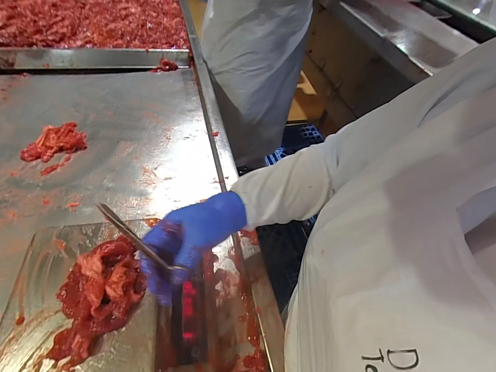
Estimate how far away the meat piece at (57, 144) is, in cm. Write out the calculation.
Edges: (24, 161), (75, 122)
Physical size: about 16.4 cm
Size in the image = sqrt((75 - 24)^2 + (161 - 122)^2) = 64 px
Focal length: about 250 px
Distance from the camera = focal length * physical size / size in the image = 250 * 16.4 / 64 = 64.1 cm
